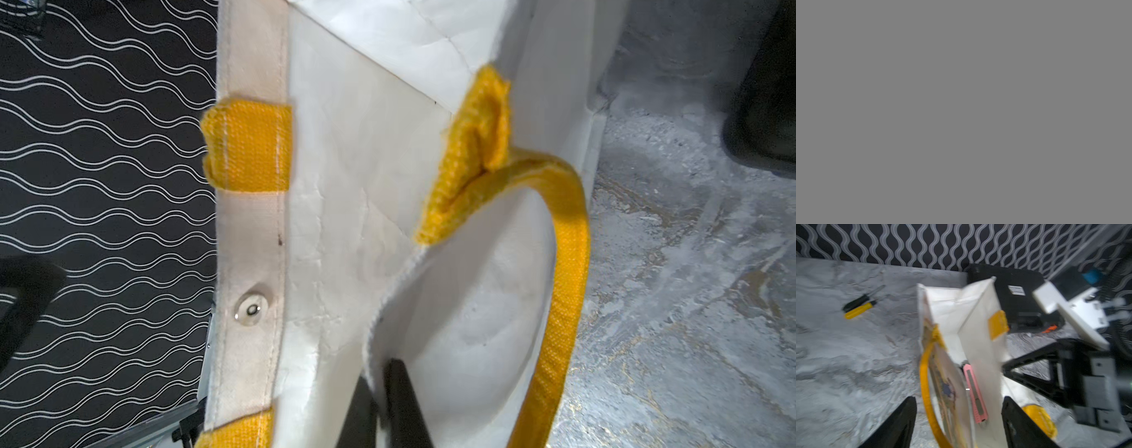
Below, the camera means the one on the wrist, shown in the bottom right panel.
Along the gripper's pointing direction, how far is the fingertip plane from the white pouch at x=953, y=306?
8 in
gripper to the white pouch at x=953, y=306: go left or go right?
left
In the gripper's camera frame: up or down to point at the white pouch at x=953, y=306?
up
